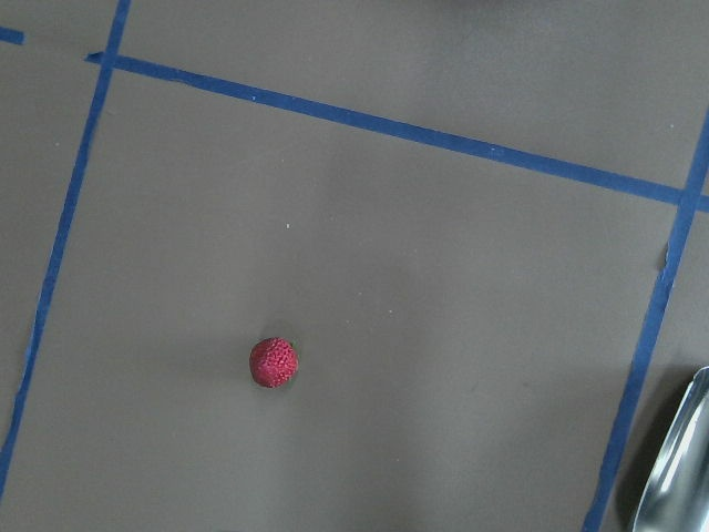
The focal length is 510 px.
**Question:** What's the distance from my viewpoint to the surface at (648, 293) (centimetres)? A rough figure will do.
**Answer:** 31

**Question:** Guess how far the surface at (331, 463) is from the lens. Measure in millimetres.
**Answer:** 341

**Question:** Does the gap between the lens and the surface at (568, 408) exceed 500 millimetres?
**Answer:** no

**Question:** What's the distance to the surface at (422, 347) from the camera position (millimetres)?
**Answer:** 333

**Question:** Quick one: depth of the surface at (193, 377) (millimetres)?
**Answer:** 353

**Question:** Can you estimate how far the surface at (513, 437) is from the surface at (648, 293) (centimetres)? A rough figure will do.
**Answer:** 12

